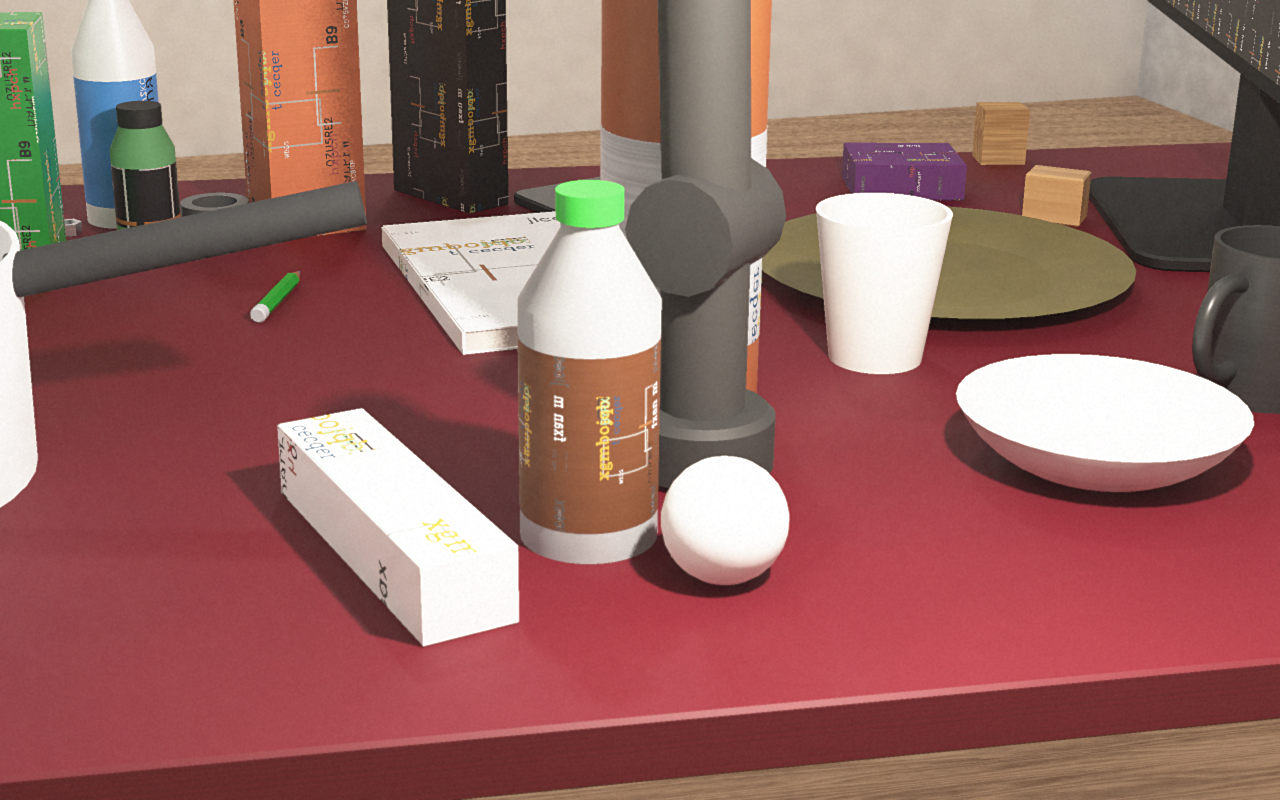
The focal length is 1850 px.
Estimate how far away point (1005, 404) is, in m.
0.990
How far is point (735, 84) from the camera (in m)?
0.858
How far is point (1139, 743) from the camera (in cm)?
209.3
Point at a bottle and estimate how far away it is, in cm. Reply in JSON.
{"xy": [143, 166], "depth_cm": 126.2}
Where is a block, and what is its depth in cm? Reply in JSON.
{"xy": [1057, 195], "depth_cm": 136.4}
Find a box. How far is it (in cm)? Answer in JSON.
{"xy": [399, 526], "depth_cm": 79.2}
